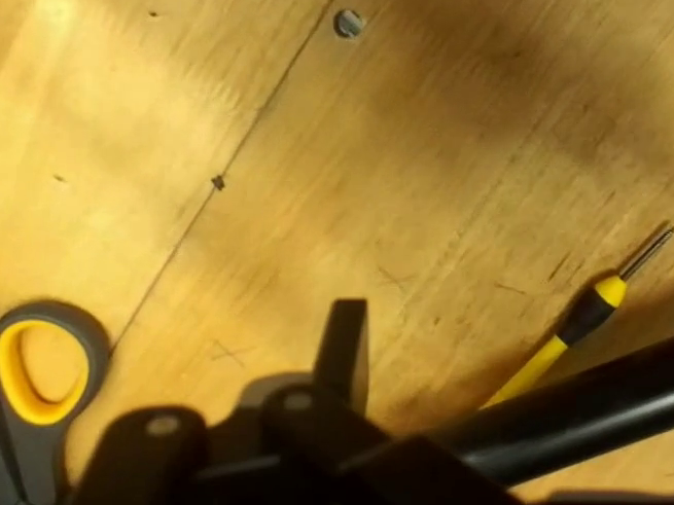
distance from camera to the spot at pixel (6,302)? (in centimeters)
Approximately 29.2 centimeters
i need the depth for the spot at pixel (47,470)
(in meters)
Approximately 0.310 meters
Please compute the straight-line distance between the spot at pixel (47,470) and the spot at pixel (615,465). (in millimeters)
Approximately 219 millimeters
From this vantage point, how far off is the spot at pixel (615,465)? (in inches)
Approximately 11.3 inches
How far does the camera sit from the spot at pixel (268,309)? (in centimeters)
Approximately 27.9 centimeters
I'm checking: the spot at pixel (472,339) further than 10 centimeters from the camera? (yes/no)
Yes
